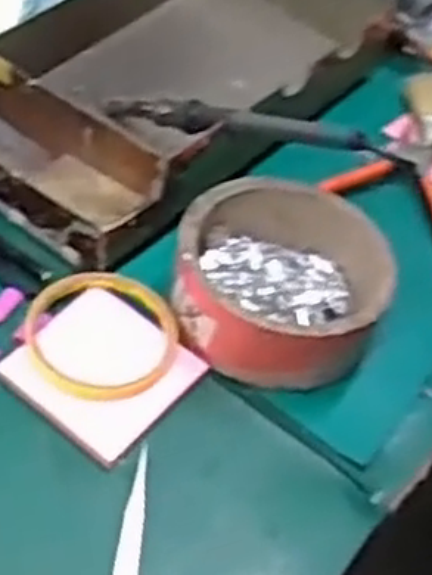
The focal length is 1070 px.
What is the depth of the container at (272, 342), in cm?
63.4
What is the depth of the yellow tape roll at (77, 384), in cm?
60.9
